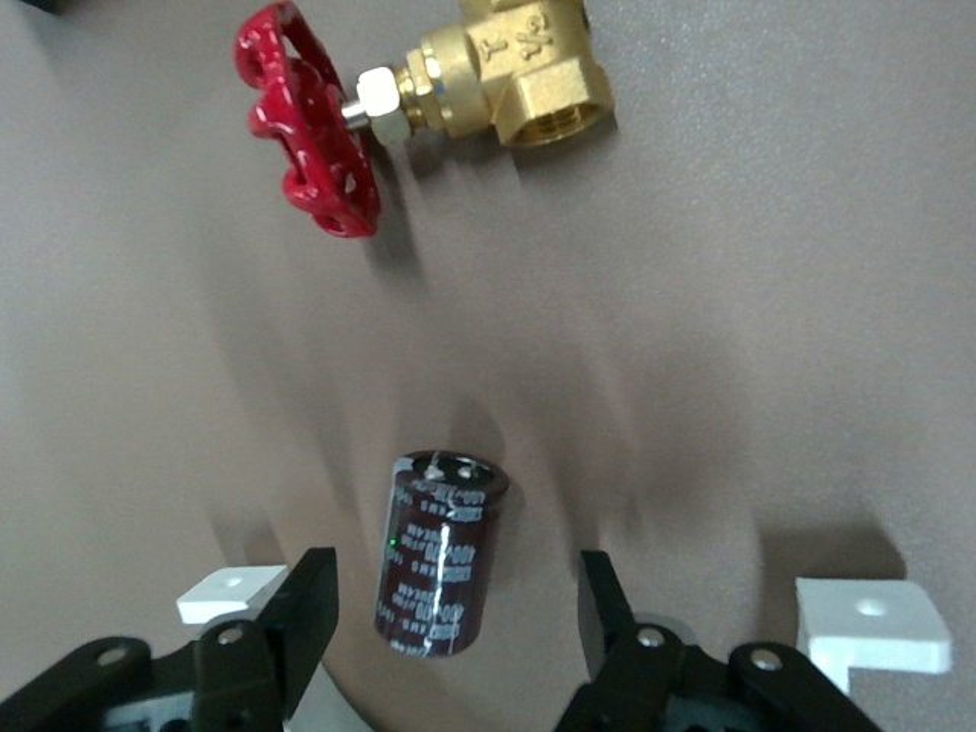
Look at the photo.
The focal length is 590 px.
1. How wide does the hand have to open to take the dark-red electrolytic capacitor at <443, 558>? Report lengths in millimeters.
28
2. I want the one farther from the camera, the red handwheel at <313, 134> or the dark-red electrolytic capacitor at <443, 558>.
dark-red electrolytic capacitor
